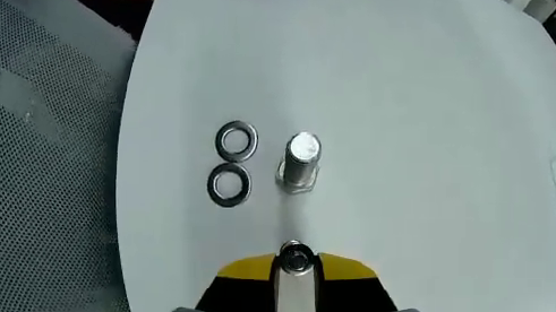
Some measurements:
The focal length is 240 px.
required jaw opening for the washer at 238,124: 3.6 centimeters
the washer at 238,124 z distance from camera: 20.2 centimeters
